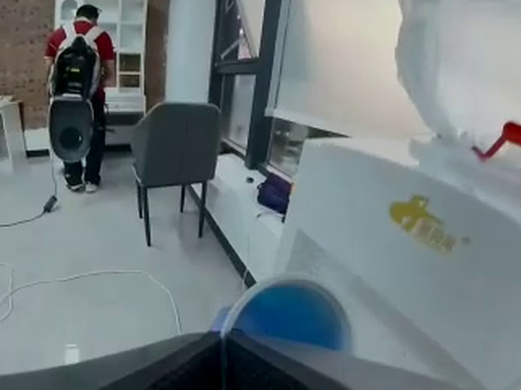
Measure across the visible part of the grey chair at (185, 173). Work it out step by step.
Physical size ~ 38.7 cm
Edges: (135, 173), (214, 173)
Size in the image = 214 - 135 = 79 px
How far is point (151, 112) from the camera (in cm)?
89.6
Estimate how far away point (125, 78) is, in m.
2.480
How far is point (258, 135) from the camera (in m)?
1.491
